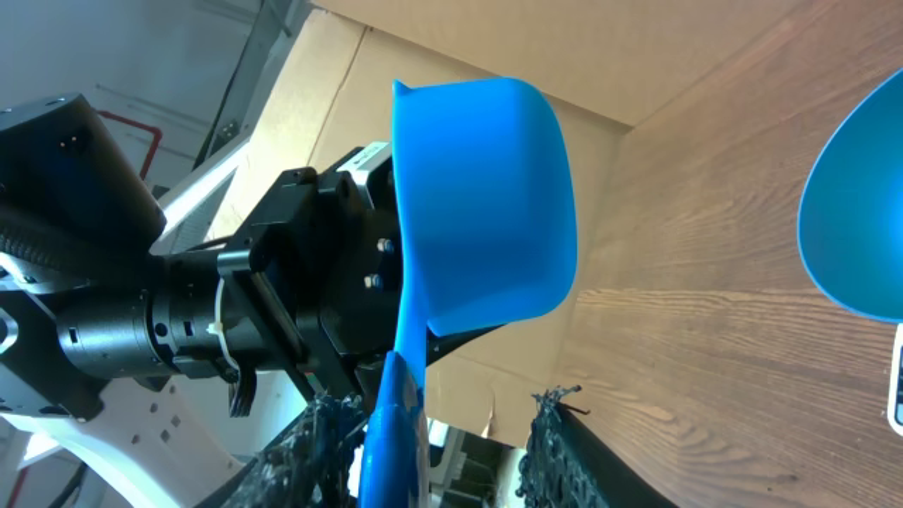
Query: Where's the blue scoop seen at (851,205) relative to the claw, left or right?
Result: right
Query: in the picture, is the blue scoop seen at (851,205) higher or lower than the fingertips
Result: higher
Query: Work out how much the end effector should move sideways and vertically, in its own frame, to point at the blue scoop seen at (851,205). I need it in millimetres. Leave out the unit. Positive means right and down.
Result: 286, 33
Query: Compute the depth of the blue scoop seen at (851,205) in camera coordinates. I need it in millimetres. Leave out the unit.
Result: 323
